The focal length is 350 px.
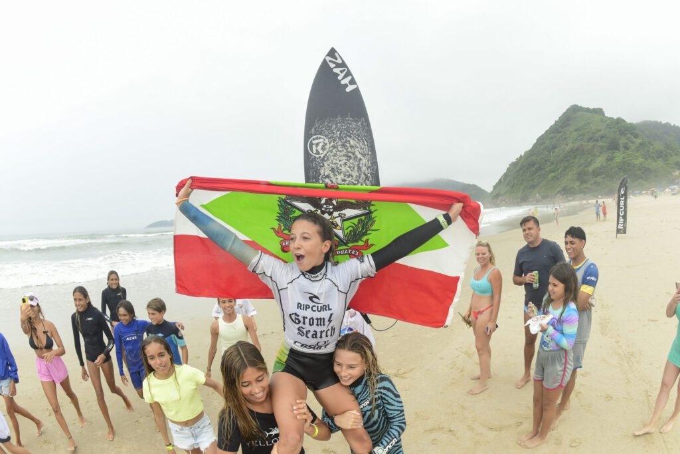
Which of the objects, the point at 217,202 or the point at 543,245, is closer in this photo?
the point at 217,202

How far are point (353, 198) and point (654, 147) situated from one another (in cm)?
9512

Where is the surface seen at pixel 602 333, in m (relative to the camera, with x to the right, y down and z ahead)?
(4.14, 1.68, 5.52)

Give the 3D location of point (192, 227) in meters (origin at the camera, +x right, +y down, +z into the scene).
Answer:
(-1.15, 0.01, 2.72)

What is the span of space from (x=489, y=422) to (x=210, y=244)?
346 cm

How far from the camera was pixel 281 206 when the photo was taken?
2.67m

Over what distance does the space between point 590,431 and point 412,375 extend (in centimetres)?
217

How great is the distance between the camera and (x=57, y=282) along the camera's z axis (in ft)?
45.6

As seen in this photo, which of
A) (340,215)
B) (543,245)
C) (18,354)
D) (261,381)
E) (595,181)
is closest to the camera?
(261,381)

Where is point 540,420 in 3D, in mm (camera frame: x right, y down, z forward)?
(1949, 1875, 3395)

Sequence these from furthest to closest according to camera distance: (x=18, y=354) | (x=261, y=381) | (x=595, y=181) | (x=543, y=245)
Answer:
1. (x=595, y=181)
2. (x=18, y=354)
3. (x=543, y=245)
4. (x=261, y=381)

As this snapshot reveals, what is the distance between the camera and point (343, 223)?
2.66m

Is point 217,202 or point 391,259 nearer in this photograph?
point 391,259

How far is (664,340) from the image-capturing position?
16.4 feet

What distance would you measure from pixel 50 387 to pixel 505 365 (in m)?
5.66

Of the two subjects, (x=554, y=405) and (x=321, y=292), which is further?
(x=554, y=405)

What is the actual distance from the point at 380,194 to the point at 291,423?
1545 mm

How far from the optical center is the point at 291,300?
7.10 feet

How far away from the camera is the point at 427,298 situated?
8.52ft

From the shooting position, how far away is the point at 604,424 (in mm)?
3496

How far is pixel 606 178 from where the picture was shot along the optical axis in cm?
6338

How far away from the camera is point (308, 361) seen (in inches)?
84.1

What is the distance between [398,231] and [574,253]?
2.13 meters
